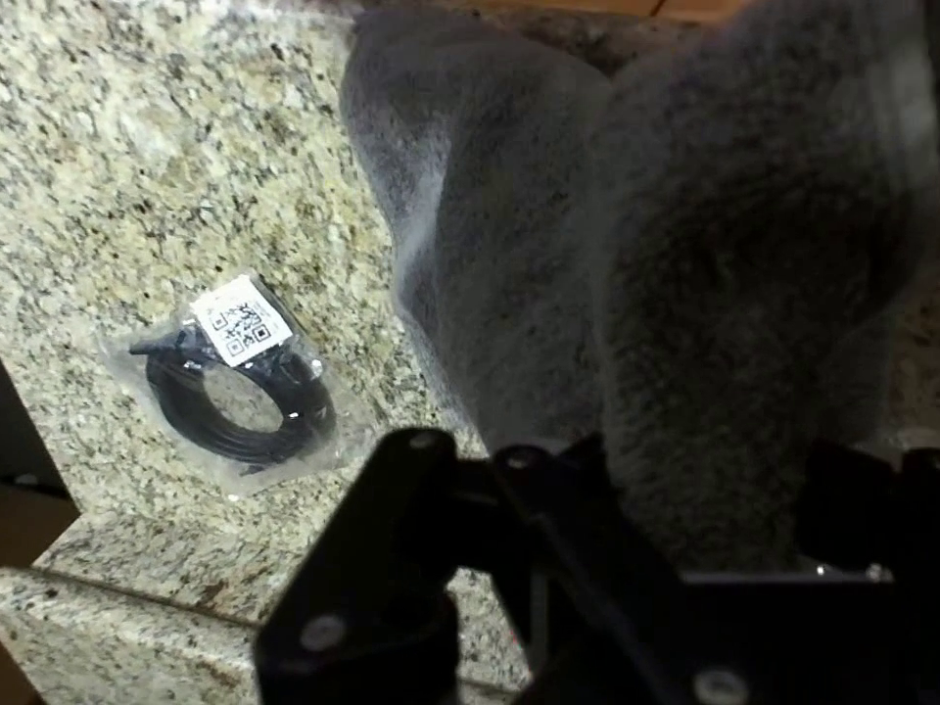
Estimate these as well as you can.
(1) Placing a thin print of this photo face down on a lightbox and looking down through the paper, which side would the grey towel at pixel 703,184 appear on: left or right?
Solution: left
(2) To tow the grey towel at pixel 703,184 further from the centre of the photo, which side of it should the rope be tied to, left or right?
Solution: right
